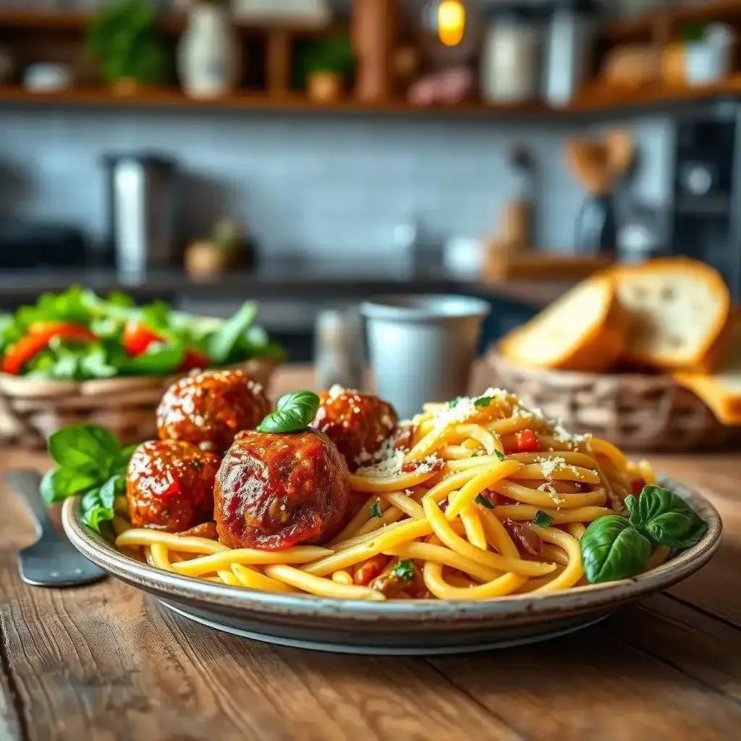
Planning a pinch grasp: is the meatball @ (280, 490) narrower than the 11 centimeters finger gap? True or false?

True

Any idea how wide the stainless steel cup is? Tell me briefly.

Just about 7.9 centimeters.

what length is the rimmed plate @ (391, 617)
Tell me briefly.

22.7 centimeters, roughly.

